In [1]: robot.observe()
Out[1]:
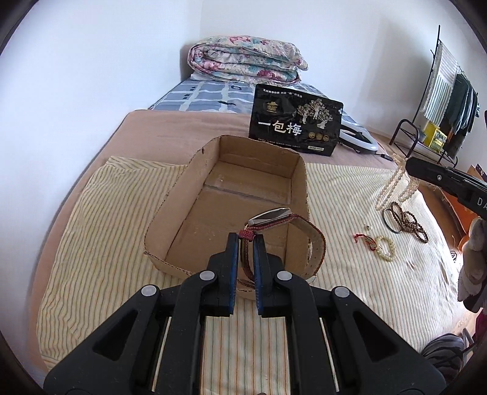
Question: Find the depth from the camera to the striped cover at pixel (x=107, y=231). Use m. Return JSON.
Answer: {"value_m": 0.23}

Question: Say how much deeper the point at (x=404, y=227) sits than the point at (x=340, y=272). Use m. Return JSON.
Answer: {"value_m": 0.06}

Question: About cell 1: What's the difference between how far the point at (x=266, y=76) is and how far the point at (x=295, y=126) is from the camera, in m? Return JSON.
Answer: {"value_m": 0.57}

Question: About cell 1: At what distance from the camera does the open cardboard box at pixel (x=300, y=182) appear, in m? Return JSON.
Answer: {"value_m": 0.30}

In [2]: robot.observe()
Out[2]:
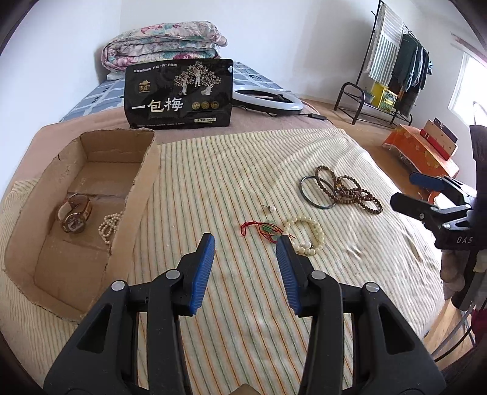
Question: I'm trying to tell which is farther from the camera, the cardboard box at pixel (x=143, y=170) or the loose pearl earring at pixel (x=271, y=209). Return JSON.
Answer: {"value": "loose pearl earring"}

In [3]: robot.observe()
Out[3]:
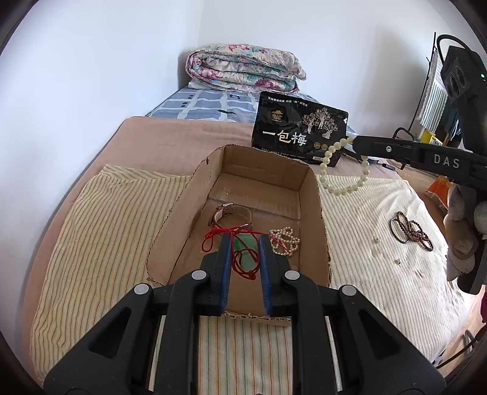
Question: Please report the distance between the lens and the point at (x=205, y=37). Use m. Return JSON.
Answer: {"value_m": 1.11}

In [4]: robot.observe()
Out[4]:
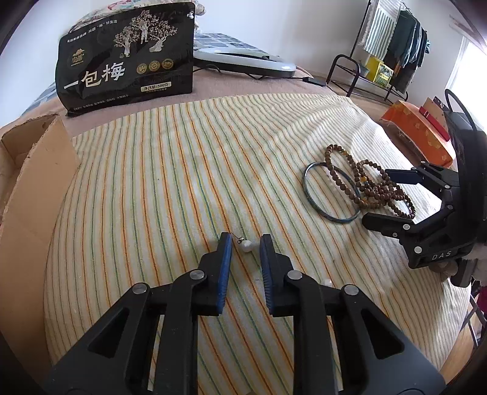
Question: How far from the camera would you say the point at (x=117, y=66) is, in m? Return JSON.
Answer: {"value_m": 0.18}

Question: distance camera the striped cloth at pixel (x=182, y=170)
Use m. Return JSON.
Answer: {"value_m": 0.15}

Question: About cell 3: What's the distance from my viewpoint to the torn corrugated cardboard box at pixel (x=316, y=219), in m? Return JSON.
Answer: {"value_m": 0.24}

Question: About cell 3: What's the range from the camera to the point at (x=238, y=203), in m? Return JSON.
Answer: {"value_m": 0.30}

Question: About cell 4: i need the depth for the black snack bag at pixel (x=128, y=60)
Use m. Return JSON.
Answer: {"value_m": 0.18}

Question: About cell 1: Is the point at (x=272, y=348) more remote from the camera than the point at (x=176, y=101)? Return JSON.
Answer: {"value": false}

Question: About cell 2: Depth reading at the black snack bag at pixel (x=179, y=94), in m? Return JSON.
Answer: {"value_m": 0.34}

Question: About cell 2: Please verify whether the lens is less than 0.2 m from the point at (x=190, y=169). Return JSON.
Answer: {"value": false}

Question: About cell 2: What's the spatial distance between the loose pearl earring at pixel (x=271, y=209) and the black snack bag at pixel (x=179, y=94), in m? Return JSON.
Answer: {"value_m": 0.30}

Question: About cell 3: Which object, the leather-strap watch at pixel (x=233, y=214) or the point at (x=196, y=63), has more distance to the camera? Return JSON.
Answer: {"value": "point at (x=196, y=63)"}

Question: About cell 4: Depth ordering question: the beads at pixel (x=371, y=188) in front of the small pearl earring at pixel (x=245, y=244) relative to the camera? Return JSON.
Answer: {"value": false}

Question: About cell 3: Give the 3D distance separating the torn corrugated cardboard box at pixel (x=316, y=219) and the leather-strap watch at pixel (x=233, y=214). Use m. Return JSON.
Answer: {"value_m": 0.12}

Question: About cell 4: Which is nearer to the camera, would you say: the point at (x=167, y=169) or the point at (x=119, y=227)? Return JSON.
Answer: {"value": "point at (x=119, y=227)"}

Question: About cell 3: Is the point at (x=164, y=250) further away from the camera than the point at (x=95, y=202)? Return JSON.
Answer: {"value": false}

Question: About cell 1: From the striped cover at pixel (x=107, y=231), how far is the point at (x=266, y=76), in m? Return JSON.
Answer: {"value_m": 1.16}

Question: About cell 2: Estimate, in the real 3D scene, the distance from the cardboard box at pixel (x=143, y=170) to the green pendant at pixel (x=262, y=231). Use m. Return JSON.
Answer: {"value_m": 0.16}

